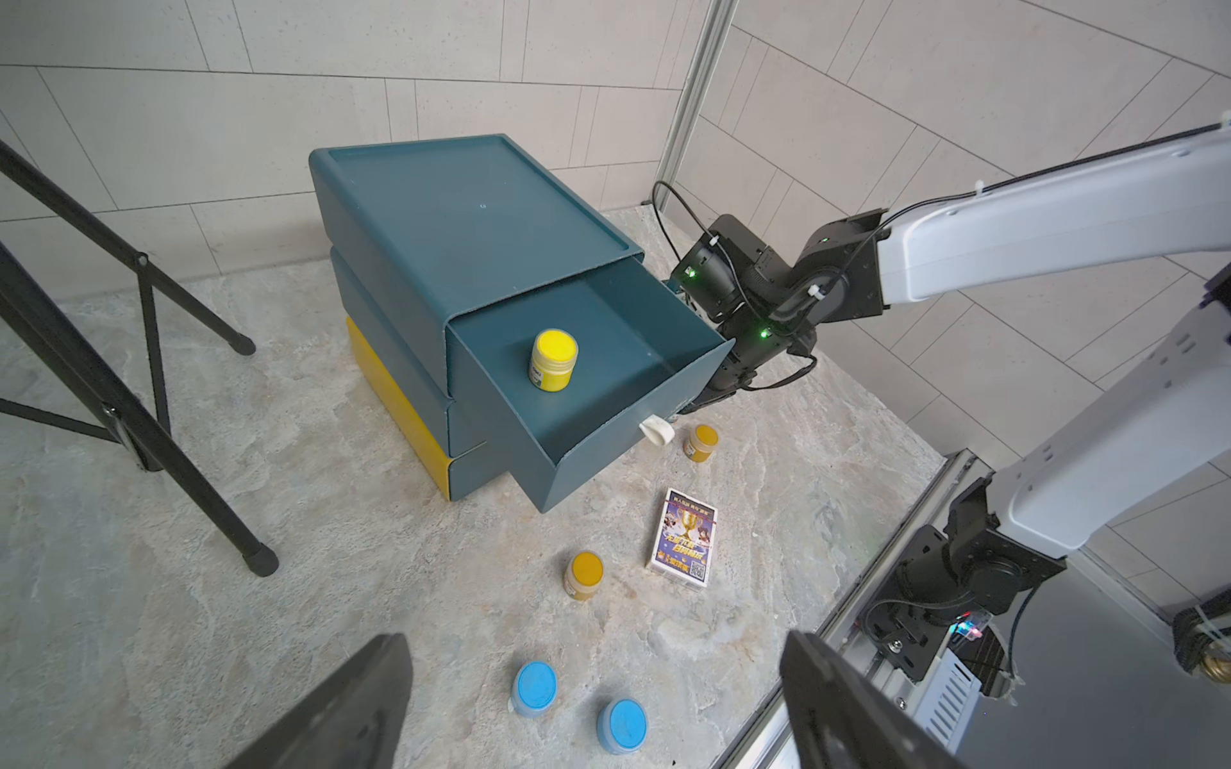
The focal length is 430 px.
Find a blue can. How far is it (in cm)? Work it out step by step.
Location: (622, 719)
Edges: (597, 726), (647, 726)
Span in the image = 647 - 597 = 50 px
Actual span ≈ 3.8 cm
Distance from the camera = focal length · actual span / span in the image = 430 · 3.8 / 50 = 32.7 cm
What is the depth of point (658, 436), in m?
0.289
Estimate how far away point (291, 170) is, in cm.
50.1
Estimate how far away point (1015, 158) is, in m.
0.509
